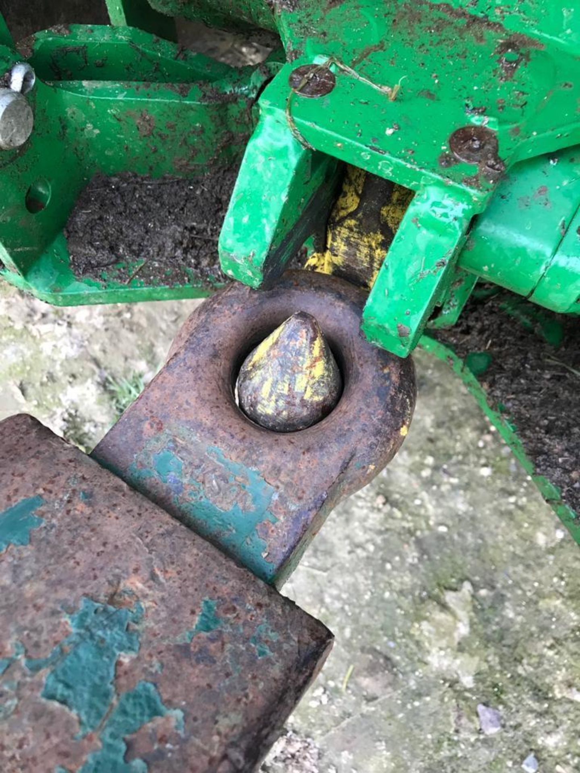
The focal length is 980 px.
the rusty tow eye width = 0.11 m
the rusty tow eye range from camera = 0.44 m
